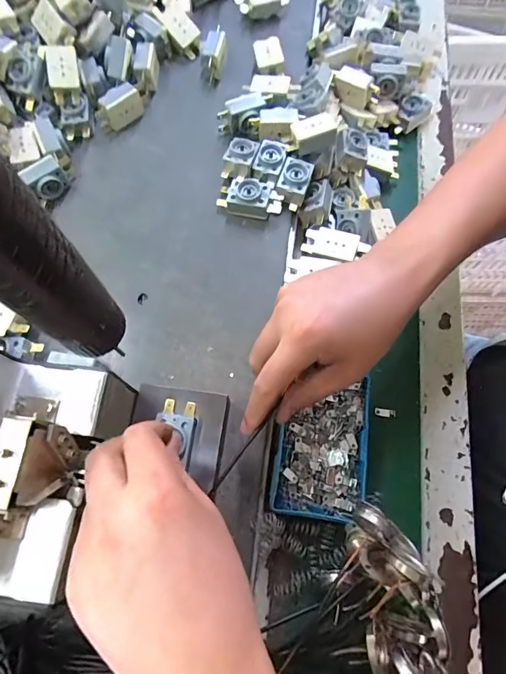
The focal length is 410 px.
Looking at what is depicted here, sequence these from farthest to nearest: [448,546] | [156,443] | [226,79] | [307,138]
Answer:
[226,79] → [307,138] → [448,546] → [156,443]

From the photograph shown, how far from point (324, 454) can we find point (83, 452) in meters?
0.178

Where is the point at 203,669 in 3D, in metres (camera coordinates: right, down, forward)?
(-0.020, 0.133, 0.164)

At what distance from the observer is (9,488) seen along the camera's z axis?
0.204 meters

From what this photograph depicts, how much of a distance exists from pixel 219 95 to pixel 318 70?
0.103 m

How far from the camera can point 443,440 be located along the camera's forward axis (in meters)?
0.342

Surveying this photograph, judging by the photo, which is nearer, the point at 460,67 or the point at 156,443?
the point at 156,443

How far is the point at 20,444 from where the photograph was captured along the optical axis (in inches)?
8.27

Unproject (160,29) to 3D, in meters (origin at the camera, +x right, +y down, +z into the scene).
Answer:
(-0.096, -0.318, 0.425)

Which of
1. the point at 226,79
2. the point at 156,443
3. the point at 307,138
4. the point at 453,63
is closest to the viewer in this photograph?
the point at 156,443

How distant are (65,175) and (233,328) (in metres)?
0.218

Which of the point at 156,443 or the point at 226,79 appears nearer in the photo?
the point at 156,443

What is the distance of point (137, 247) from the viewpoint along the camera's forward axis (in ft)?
1.209

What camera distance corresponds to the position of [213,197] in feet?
1.261

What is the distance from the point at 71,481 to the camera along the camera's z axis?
0.755ft

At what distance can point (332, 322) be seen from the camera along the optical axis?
245 mm

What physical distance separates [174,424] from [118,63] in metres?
0.355

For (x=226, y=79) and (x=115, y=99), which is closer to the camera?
(x=115, y=99)

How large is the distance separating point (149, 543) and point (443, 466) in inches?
10.02

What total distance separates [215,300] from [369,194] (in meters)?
0.186

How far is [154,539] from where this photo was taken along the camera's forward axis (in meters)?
0.178

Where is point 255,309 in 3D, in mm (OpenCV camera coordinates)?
(2, -23, 347)

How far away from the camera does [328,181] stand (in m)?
0.393
